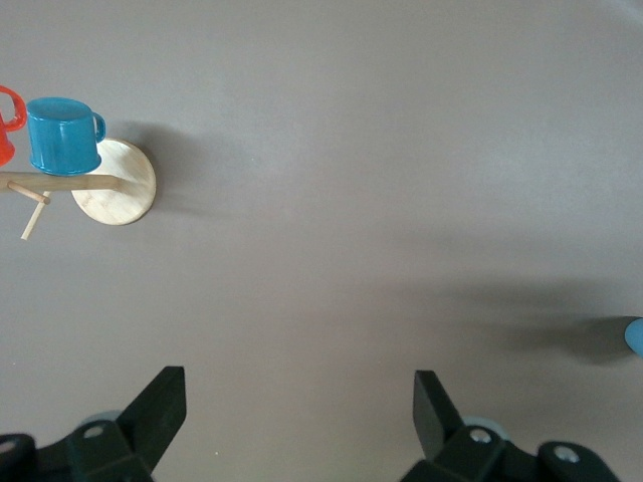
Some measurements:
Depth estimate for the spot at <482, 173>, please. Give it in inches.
22.7

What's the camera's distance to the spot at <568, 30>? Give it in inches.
21.3

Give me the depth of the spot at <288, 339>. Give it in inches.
24.7

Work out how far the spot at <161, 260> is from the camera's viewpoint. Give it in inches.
24.1

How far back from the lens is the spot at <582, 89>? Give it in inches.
21.8

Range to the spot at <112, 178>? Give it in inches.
22.3

